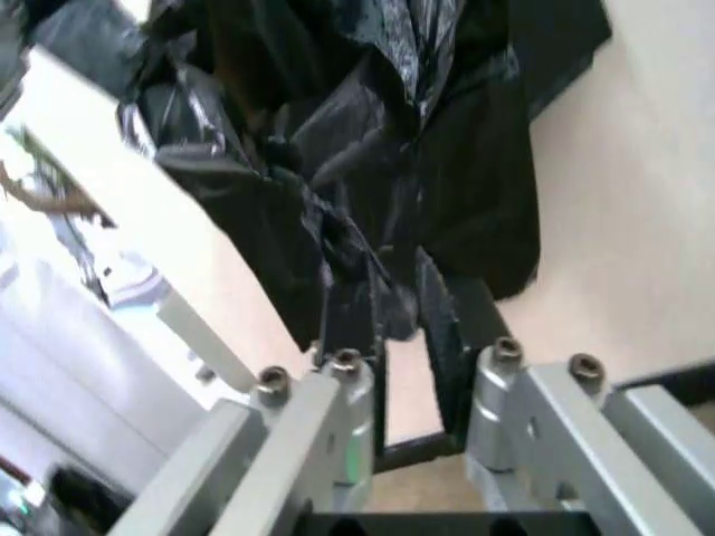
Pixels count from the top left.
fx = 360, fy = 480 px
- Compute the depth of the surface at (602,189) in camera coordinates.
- 36.9 centimeters
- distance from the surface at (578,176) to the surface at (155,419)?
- 122.4 centimeters
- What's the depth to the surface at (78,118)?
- 53.7 centimeters
